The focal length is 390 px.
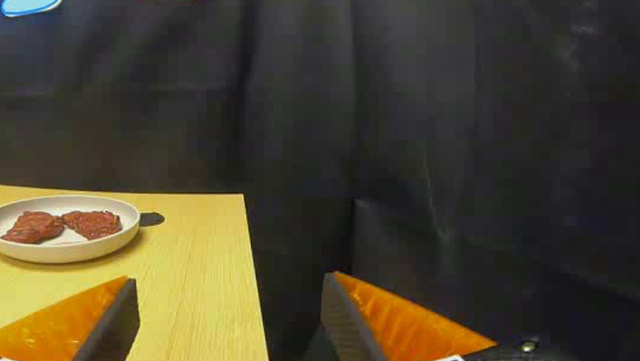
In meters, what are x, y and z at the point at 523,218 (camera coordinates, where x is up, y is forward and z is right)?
(-0.085, 0.610, 0.354)

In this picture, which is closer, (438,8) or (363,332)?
(363,332)

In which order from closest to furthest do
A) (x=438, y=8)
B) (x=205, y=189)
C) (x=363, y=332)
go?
1. (x=363, y=332)
2. (x=438, y=8)
3. (x=205, y=189)

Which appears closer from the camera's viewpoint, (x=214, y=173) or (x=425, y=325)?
(x=425, y=325)

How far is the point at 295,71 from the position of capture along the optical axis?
0.689m

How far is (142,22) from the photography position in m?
0.619

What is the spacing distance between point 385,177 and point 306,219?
17.8 centimetres

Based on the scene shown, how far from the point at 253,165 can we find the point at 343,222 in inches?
8.64

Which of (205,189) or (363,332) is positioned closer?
(363,332)

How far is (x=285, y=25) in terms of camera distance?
2.183 ft

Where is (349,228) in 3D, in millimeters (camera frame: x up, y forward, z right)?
(-112, 784, 61)

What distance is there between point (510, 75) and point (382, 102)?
22.9 centimetres

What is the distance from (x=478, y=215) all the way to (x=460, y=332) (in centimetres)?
60.3

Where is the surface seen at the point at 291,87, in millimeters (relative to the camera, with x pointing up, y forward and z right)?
(193, 698, -49)

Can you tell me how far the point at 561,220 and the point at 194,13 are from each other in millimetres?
787

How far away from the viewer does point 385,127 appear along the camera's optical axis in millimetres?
678

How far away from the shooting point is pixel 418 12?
0.570 m

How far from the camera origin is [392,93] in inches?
25.45

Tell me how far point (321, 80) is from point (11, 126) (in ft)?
2.111

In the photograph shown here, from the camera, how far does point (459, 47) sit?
0.565 meters

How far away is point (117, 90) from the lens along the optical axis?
0.645 metres

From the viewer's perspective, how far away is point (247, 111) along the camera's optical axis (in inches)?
28.54

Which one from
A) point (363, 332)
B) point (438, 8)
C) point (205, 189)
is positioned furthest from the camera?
point (205, 189)
